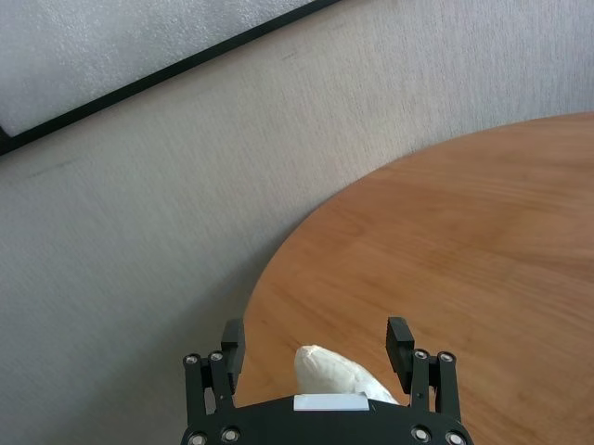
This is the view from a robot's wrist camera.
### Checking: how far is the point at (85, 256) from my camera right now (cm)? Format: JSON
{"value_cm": 46.6}

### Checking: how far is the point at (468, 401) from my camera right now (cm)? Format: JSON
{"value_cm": 24.3}

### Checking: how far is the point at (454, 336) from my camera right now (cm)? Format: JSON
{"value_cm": 28.7}

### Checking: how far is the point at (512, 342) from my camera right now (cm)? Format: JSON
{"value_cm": 26.5}

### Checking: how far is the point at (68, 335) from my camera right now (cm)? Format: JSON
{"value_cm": 49.7}

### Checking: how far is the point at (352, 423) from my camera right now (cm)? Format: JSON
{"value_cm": 10.0}

